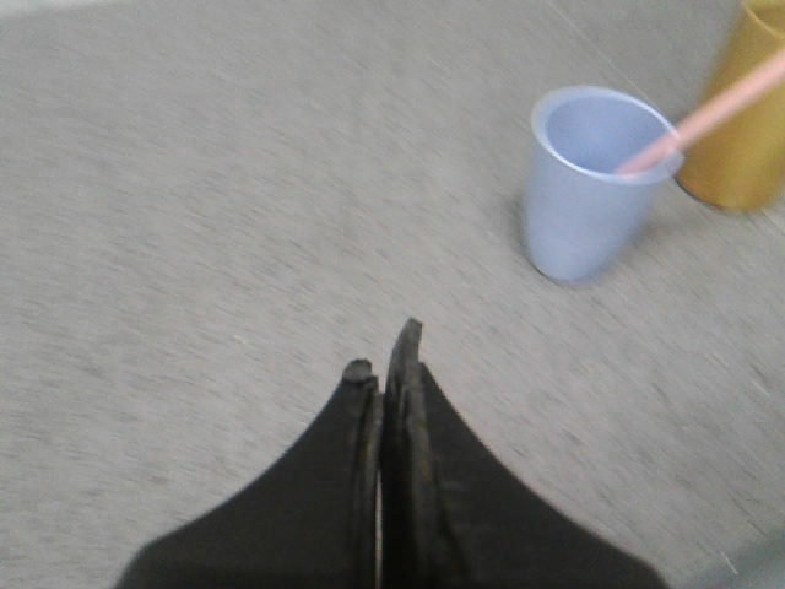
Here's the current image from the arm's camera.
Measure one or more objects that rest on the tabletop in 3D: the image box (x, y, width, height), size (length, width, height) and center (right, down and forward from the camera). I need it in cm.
light blue cup: [523, 86, 160, 196], [7.6, 7.5, 10.8], [11.8, -6.0, 37.7] cm

